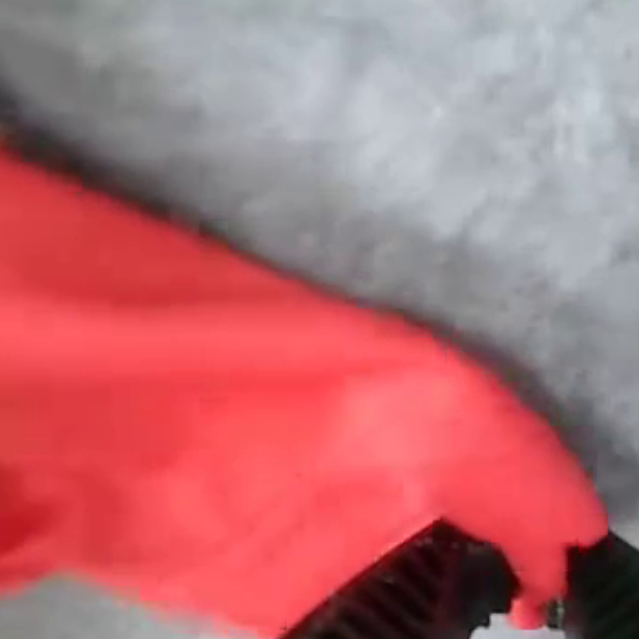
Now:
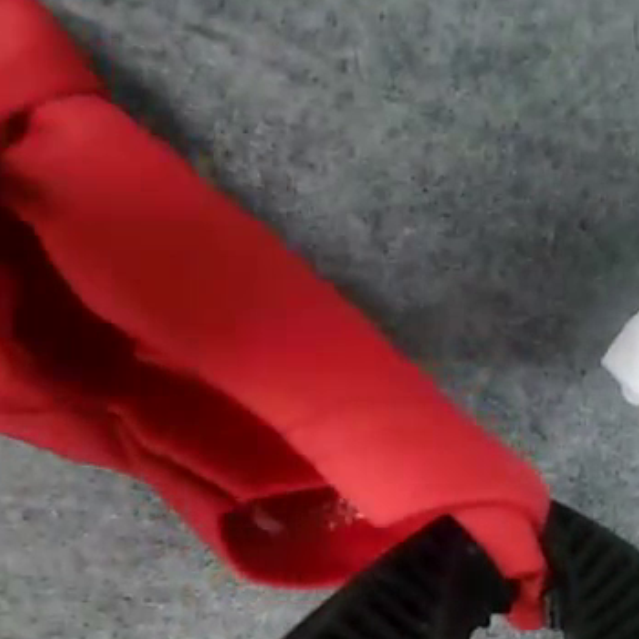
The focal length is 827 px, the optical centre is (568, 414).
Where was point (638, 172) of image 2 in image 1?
out of view
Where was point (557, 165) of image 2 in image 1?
out of view
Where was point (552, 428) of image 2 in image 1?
out of view
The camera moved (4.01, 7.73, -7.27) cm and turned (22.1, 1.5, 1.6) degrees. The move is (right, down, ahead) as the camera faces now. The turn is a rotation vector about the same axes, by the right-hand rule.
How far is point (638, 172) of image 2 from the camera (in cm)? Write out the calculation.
In image 1: out of view, so can't triangulate
Depth by eye ≈ 17.3 cm
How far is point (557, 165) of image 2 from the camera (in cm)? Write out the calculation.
In image 1: out of view, so can't triangulate
Depth by eye ≈ 17.3 cm
